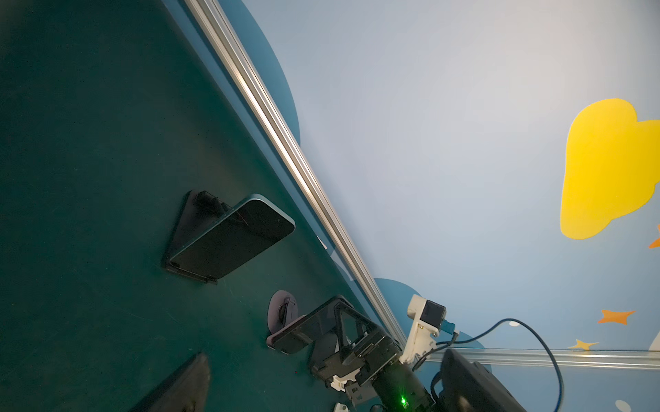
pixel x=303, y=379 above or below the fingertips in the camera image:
below
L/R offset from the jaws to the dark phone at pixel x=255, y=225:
74 millimeters to the left
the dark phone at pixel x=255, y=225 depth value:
254 millimeters
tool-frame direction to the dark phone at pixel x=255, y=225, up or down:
down
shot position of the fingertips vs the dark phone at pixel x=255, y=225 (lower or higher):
lower
